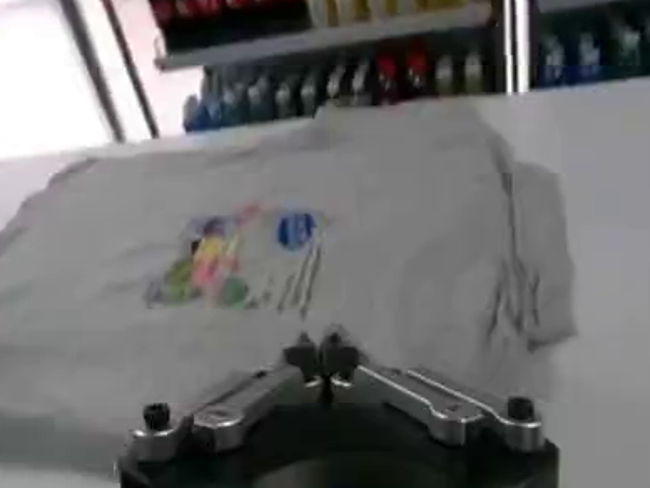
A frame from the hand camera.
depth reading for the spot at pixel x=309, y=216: 0.555 metres
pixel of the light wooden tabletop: can't see any light wooden tabletop
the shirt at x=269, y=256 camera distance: 0.508 metres
